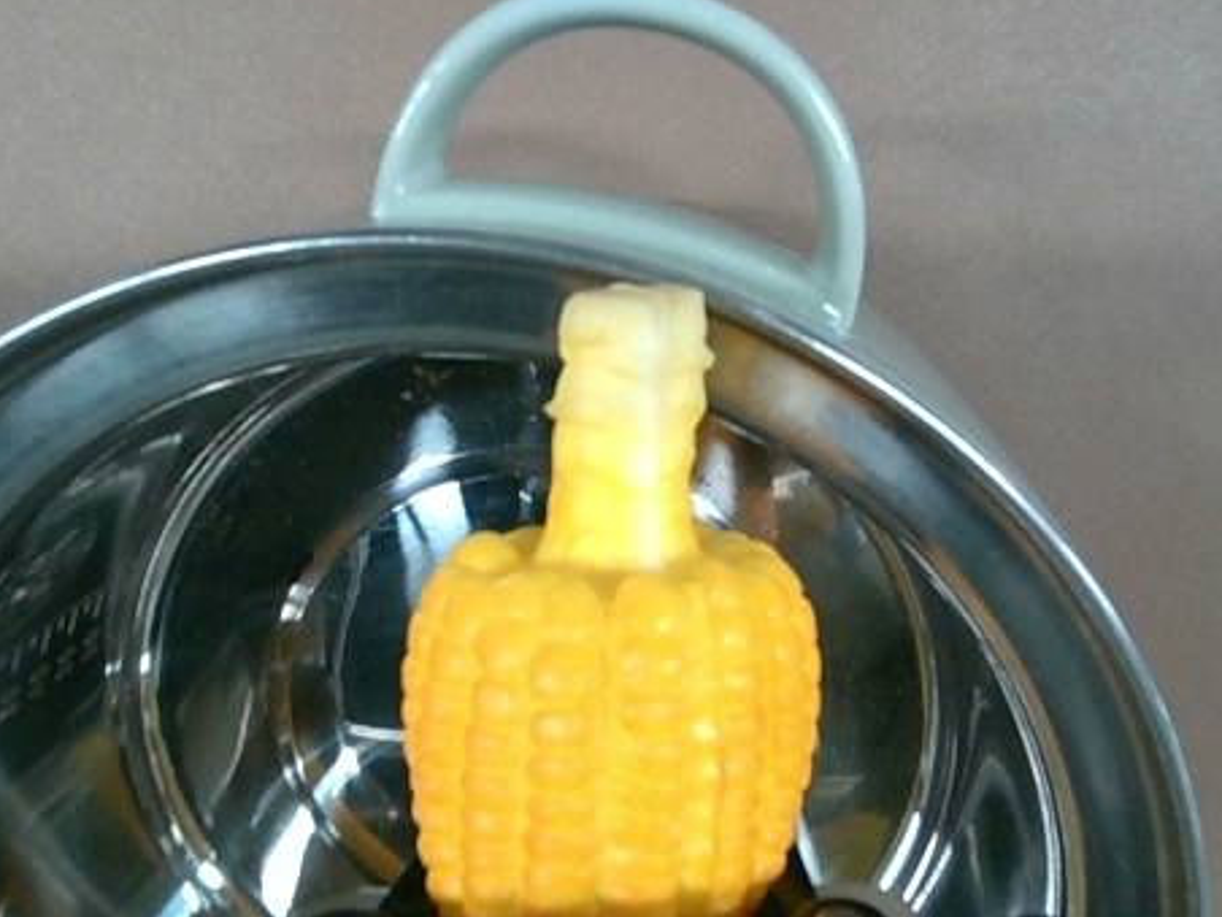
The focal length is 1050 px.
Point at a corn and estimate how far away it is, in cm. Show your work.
Pixel: (612, 661)
Endpoints: (404, 688), (817, 688)
Size in the image = 817 - 404 = 413 px
True size ≈ 4.7 cm
Distance from the camera = focal length · true size / size in the image = 1050 · 4.7 / 413 = 11.9 cm
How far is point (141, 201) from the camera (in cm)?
27.0
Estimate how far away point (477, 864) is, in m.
0.11
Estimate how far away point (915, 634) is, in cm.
20.1
